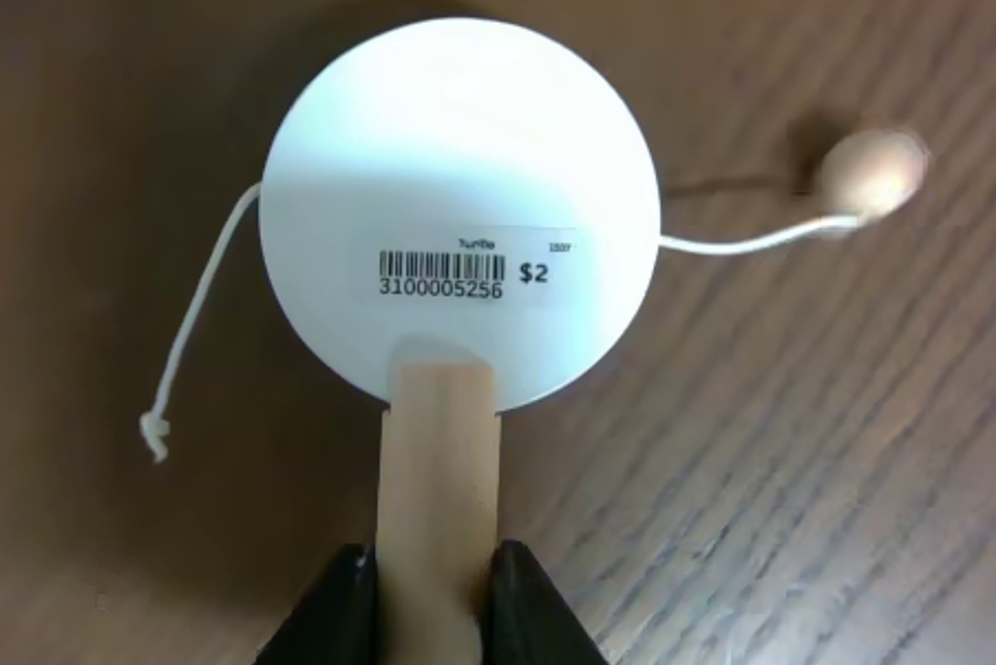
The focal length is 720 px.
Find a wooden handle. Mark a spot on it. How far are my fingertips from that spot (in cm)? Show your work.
Where the fingertips would meet: pixel (424, 600), depth ≈ 9.5 cm
Wooden handle: pixel (436, 537), depth ≈ 8.6 cm
Forward = object depth - fingertip depth = 8.6 - 9.5 = -0.9 cm
Right of the fingertips ≈ 0.1 cm
Down from the fingertips ≈ -1.1 cm
Distance = √(forward² + right² + down²) = √((-0.9)² + 0.1² + (-1.1)²) = 1.4 cm
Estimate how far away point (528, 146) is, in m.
0.093
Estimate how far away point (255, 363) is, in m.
0.112
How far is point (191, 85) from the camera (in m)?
0.112
